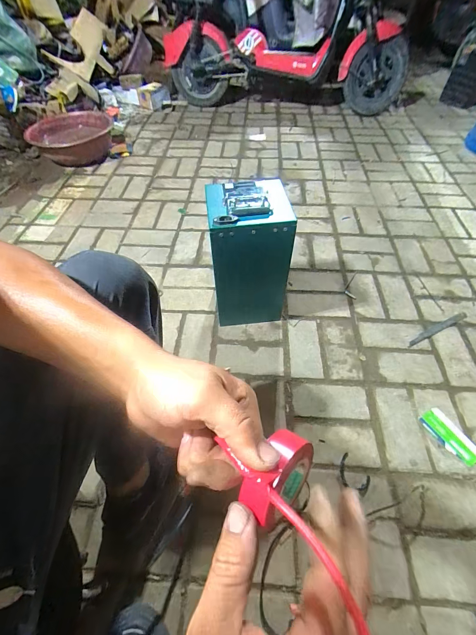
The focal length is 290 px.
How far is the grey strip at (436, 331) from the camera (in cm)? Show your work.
Endpoints: (408, 343), (466, 314)
True size ≈ 18.4 cm
Size in the image = √((466 - 408)² + (343 - 314)²) = 65 px
Depth = focal length · true size / size in the image = 290 · 18.4 / 65 = 82.1 cm
